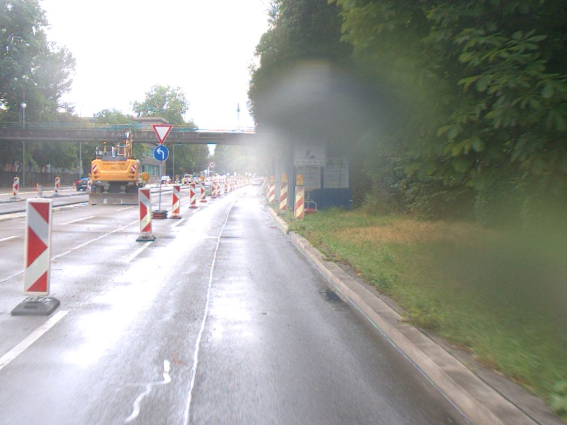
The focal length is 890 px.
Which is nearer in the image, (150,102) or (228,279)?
(228,279)

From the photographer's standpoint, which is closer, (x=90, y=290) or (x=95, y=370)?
(x=95, y=370)

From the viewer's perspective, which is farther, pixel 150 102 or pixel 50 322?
pixel 150 102

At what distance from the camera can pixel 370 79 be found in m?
12.4

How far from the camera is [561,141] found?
973 cm

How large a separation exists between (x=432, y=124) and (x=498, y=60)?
183 centimetres

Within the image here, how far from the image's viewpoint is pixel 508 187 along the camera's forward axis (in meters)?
22.0

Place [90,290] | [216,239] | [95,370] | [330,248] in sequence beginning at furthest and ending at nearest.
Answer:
[216,239]
[330,248]
[90,290]
[95,370]

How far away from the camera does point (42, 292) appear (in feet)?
33.9

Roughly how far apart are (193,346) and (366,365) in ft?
5.70

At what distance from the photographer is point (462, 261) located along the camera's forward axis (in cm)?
1288

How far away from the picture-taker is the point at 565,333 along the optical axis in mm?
7667

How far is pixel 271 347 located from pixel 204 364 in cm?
105

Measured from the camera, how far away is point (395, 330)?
899 cm

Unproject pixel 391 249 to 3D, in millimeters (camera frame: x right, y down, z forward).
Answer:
(2032, 651, 16974)

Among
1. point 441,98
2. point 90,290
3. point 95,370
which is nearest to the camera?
point 95,370

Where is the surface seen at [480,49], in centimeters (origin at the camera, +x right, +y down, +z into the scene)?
(226, -179, 1027)

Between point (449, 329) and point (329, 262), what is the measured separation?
6.70m

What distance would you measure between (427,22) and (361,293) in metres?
3.51

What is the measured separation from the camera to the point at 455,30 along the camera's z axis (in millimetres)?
10276

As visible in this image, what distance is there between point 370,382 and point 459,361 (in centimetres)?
77

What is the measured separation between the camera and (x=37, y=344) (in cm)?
834

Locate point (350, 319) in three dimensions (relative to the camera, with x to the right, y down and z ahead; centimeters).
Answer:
(75, 116, 1025)
